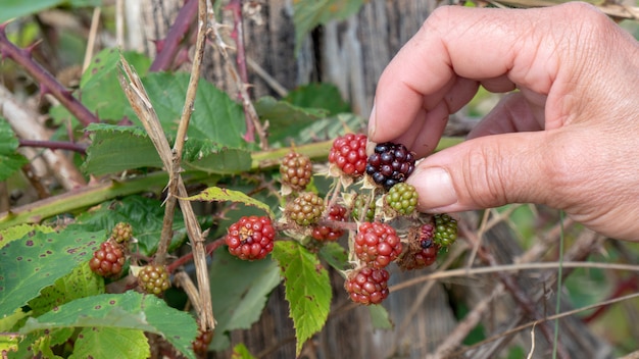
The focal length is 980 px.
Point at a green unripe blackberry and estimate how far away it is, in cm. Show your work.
Position in the image: (296, 170)
Endpoints: (293, 151), (298, 190)
Span in pixels = sqrt((298 - 293)**2 + (190 - 151)**2) = 39 px
Real span ~ 1.5 cm
Depth = focal length * real span / span in pixels = 980 * 1.5 / 39 = 37.7 cm
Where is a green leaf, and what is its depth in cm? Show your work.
Position in the image: (303, 289)
Endpoints: (293, 241), (313, 334)
Span in pixels = sqrt((313 - 293)**2 + (334 - 241)**2) = 95 px
Real span ~ 3.7 cm
Depth = focal length * real span / span in pixels = 980 * 3.7 / 95 = 38.2 cm
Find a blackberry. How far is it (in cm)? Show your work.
Position in the image: (390, 164)
Endpoints: (370, 175), (412, 152)
Span in pixels = sqrt((412 - 370)**2 + (175 - 152)**2) = 48 px
Real span ~ 1.8 cm
Depth = focal length * real span / span in pixels = 980 * 1.8 / 48 = 36.8 cm
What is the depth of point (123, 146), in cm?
38.5
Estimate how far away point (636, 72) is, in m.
0.353
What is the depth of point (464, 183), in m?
0.360
